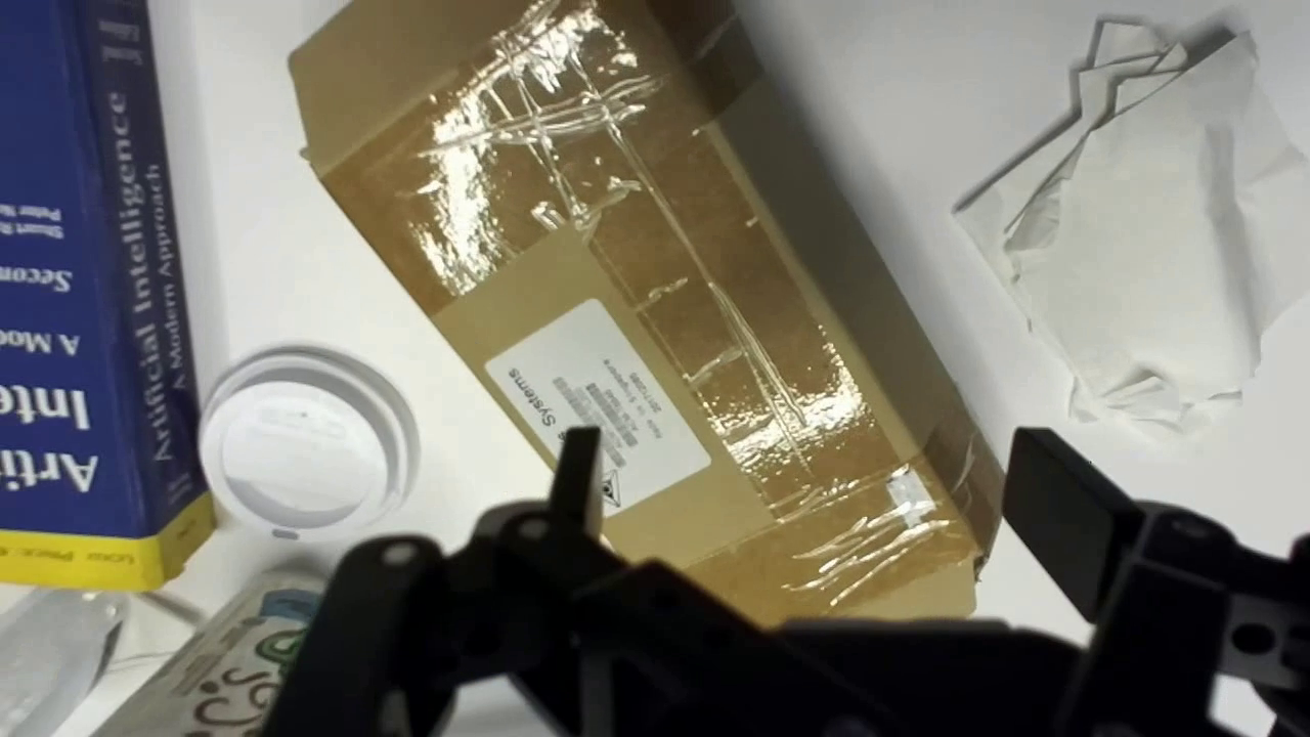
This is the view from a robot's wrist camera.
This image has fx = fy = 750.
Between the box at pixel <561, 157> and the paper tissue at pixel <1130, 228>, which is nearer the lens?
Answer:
The box
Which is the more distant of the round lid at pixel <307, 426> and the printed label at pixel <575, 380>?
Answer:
The round lid
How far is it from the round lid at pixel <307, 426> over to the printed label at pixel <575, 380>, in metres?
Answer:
0.12 m
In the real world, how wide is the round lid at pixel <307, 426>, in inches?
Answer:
3 in
